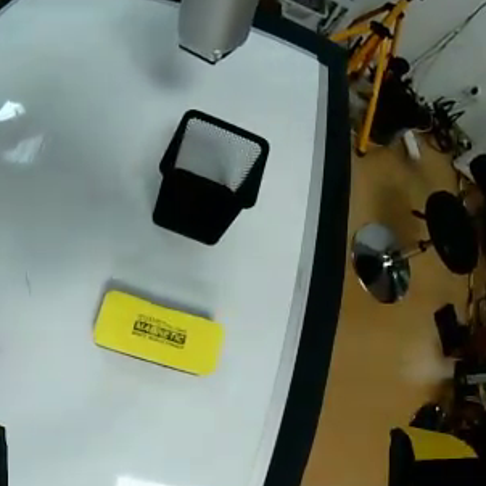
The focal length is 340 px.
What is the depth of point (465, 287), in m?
1.558
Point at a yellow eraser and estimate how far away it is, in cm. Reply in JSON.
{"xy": [137, 327], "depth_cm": 28.4}
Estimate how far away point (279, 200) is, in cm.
38.2
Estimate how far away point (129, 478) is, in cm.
27.3
